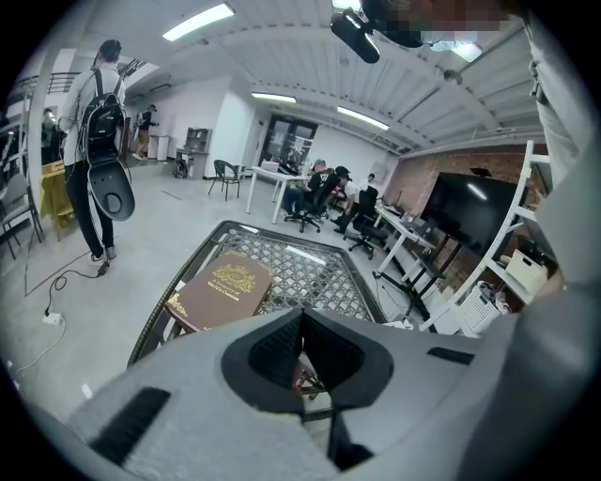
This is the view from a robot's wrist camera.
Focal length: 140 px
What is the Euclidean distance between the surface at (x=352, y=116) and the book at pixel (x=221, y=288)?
4.79 meters

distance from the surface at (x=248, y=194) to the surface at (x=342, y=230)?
2.24 meters

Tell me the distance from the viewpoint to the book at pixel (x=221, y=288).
0.26 meters

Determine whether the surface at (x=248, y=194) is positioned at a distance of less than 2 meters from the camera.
nope

